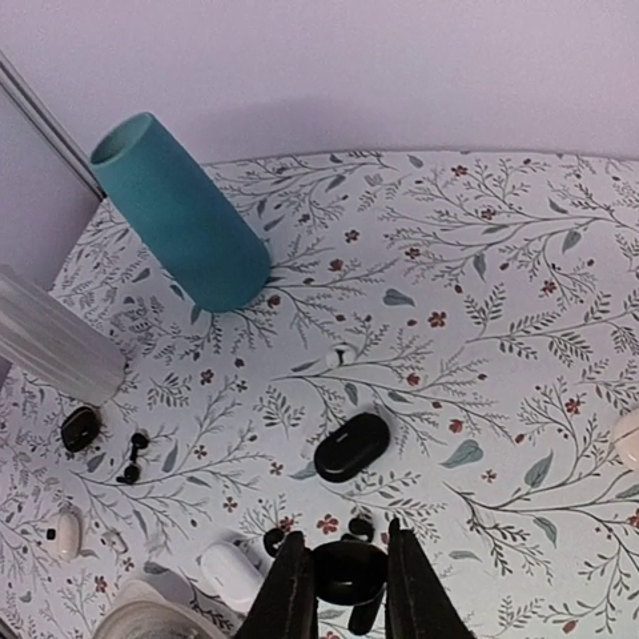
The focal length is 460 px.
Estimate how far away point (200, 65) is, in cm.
48.8
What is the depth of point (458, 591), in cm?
28.2
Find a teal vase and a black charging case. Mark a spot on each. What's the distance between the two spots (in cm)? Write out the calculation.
Teal vase: at (167, 199), depth ≈ 35.5 cm
Black charging case: at (360, 442), depth ≈ 34.4 cm
Offset in the image plane ≈ 25.5 cm
Depth offset = 35.5 - 34.4 = 1.1 cm
Distance = sqrt(offset in the image plane^2 + depth offset^2) = sqrt(25.5^2 + 1.1^2) = 25.5 cm
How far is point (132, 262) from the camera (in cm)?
58.7
